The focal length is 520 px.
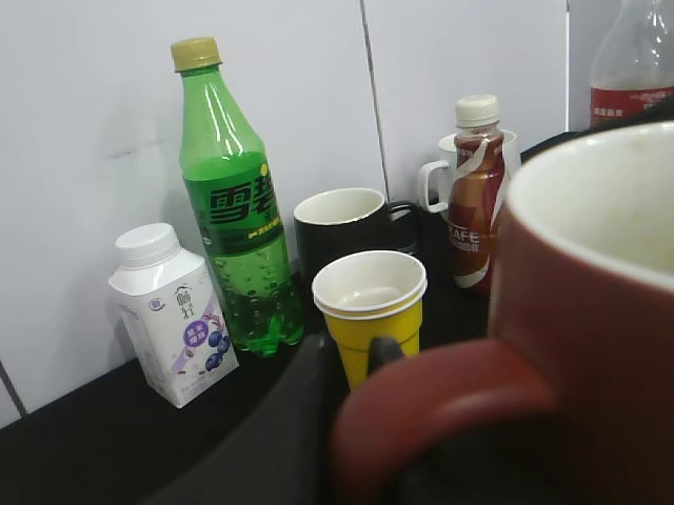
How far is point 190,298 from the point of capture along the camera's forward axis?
36.1 cm

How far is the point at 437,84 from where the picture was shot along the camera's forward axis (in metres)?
0.622

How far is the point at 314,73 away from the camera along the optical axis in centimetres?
50.1

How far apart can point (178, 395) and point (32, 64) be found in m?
0.246

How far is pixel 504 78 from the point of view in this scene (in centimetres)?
71.5

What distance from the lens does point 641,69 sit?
41.7cm

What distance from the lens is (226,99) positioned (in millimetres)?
355

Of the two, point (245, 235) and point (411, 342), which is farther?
point (245, 235)

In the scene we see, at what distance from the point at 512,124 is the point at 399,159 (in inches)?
9.59

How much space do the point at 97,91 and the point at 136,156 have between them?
5.4cm

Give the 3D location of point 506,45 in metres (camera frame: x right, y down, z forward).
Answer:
(0.227, -0.255, 0.702)

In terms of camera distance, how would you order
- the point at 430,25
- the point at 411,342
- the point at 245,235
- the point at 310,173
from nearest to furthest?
the point at 411,342, the point at 245,235, the point at 310,173, the point at 430,25

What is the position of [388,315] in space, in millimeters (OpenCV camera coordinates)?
(30, 47, 303)

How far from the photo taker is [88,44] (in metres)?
0.370

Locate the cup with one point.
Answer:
(600, 284)

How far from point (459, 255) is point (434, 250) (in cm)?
8.8

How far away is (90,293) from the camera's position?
402 millimetres

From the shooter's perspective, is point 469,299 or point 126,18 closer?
point 126,18
